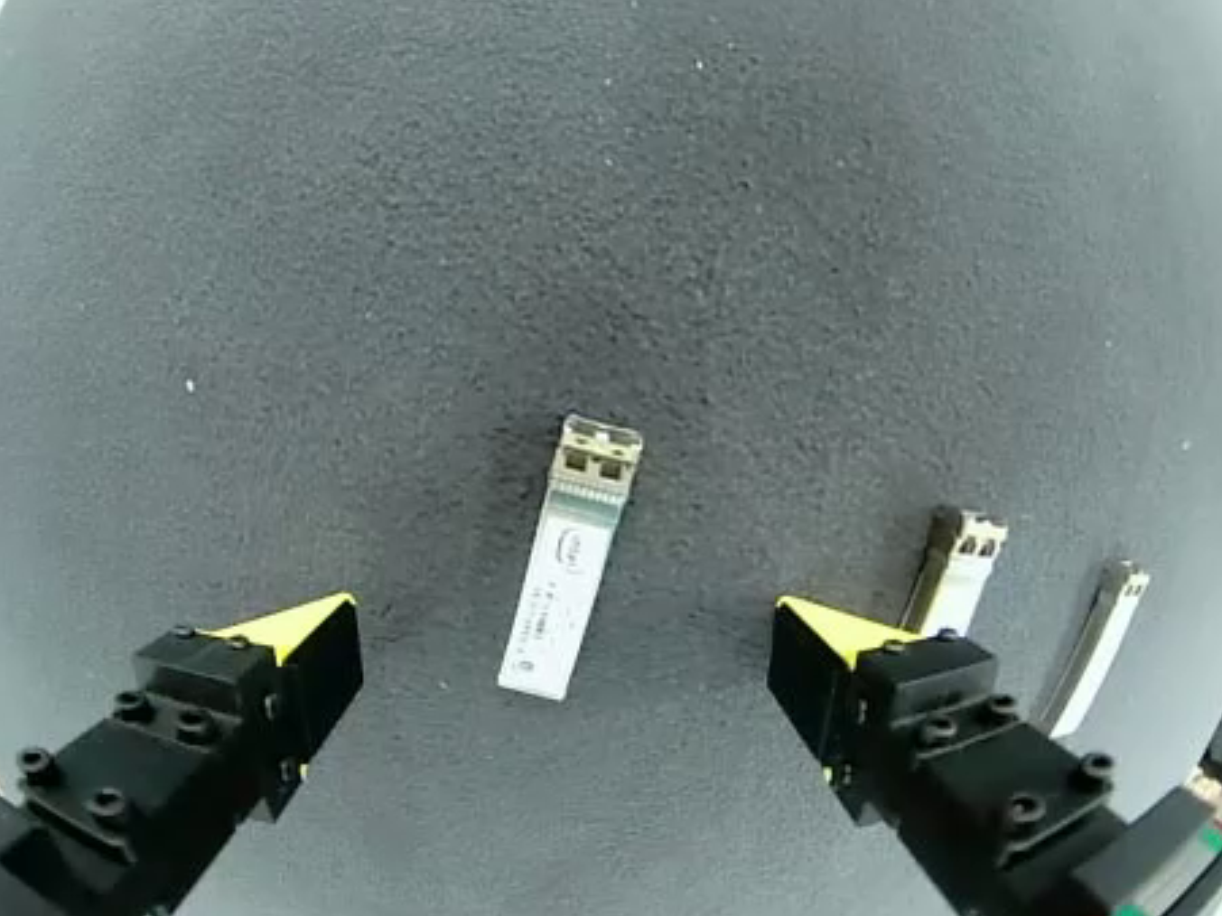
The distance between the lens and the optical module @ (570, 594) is 0.10 metres.
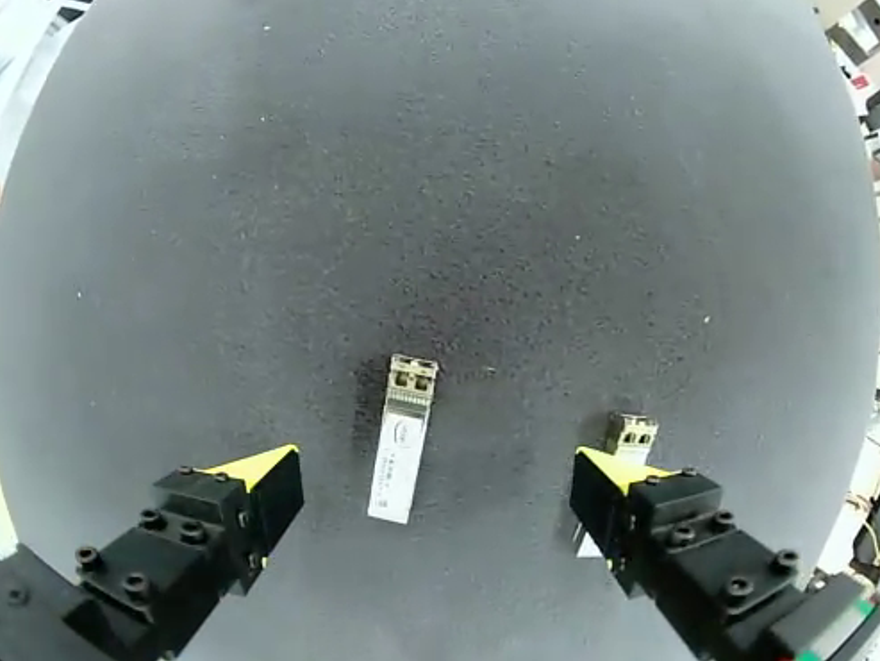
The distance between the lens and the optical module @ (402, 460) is 0.11 metres.
